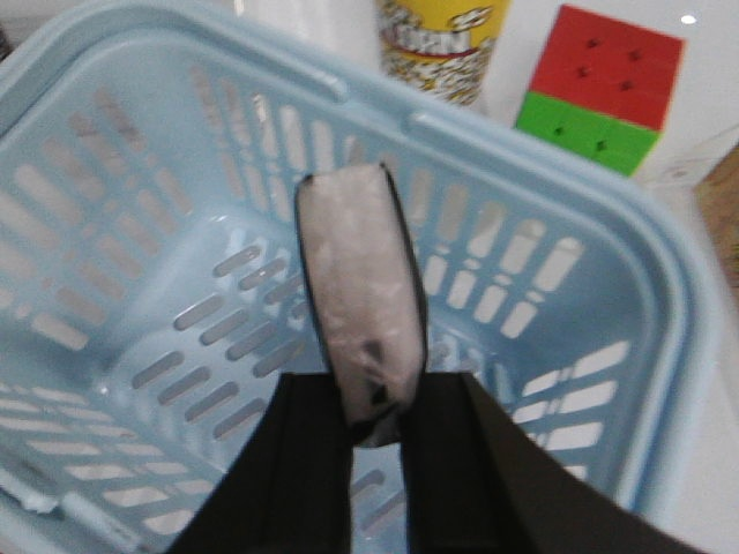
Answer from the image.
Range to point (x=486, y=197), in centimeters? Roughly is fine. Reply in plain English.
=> The estimated depth of point (x=486, y=197) from the camera is 27 cm.
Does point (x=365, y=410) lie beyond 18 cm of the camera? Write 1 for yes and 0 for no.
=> 0
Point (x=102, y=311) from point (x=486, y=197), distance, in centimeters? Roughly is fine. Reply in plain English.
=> A string stretched from point (x=102, y=311) to point (x=486, y=197) would measure 25 cm.
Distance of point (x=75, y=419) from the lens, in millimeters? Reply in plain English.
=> Point (x=75, y=419) sits 297 mm from the camera.
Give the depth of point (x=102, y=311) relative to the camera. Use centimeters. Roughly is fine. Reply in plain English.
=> Relative to the camera, point (x=102, y=311) sits at a depth of 36 cm.
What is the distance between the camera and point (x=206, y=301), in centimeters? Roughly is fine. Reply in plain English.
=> The distance between the lens and point (x=206, y=301) is 40 cm.
